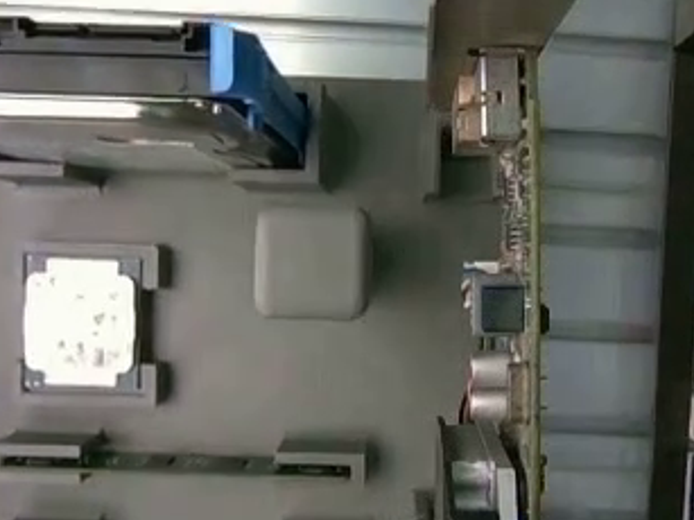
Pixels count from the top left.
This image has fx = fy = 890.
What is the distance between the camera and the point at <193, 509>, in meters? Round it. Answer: That's 0.37 m.
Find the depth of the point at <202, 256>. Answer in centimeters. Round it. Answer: 37 cm, roughly.
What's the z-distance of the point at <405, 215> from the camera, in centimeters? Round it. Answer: I'd say 37 cm.
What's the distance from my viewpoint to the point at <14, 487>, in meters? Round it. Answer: I'd estimate 0.38 m.
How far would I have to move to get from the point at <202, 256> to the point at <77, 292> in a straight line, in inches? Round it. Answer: Roughly 2 in in a straight line.
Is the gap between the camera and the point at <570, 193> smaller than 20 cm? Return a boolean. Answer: false
